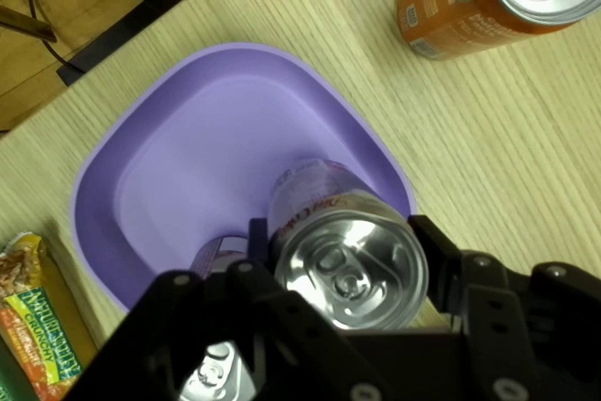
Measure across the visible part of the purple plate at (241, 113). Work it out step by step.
Actual span ≈ 17.6 cm
Opposite edges: (70, 211), (357, 115)
Span in pixels = √((357 − 70)² + (211 − 115)²) = 303 px
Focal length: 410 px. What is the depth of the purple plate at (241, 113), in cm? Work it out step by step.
Distance = focal length × actual span ÷ span in pixels = 410 × 17.6 ÷ 303 = 23.8 cm
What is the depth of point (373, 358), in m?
0.09
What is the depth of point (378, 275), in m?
0.15
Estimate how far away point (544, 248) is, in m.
0.27
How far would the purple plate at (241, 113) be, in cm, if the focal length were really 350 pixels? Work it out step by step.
Distance = focal length × actual span ÷ span in pixels = 350 × 17.6 ÷ 303 = 20.3 cm
